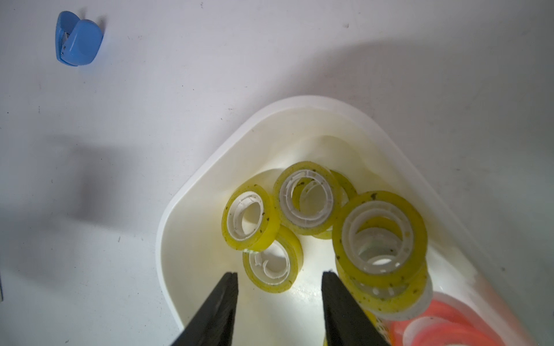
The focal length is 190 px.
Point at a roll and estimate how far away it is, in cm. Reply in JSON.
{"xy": [308, 225], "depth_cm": 13.0}
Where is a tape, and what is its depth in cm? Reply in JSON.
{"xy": [249, 195], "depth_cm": 16.5}
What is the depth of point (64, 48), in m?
0.24
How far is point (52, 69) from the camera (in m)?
0.29
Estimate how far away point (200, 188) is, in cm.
13.6
